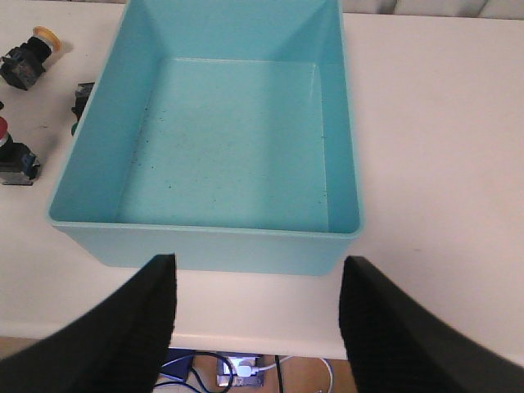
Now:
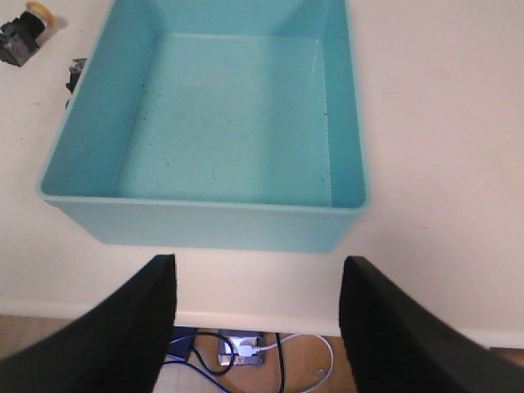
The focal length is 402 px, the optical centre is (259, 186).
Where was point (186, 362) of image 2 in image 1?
[184, 382]
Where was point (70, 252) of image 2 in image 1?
[73, 274]
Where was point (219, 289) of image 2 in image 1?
[218, 311]
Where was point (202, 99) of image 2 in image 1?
[203, 123]
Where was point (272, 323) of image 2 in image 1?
[270, 345]
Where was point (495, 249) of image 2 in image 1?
[489, 272]
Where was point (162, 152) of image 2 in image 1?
[164, 175]
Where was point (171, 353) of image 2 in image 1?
[169, 373]
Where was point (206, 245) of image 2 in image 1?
[206, 267]
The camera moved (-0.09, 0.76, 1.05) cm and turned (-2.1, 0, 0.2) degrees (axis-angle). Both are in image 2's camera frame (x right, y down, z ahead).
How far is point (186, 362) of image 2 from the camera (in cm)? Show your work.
Same point in image 1: (184, 382)
Lens distortion: small
Corrected for the turn = (184, 382) rotated by (2.1, 0, -0.2) degrees = (186, 364)
Shift in y = 364 - 362 = 2 px, too small to triangulate
Estimated depth ≈ 101.2 cm
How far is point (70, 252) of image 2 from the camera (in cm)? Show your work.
Same point in image 1: (73, 274)
Lens distortion: small
Corrected for the turn = (73, 274) rotated by (2.1, 0, -0.2) degrees = (75, 259)
Shift in y = 259 - 252 = 7 px, too small to triangulate
Estimated depth ≈ 37.1 cm
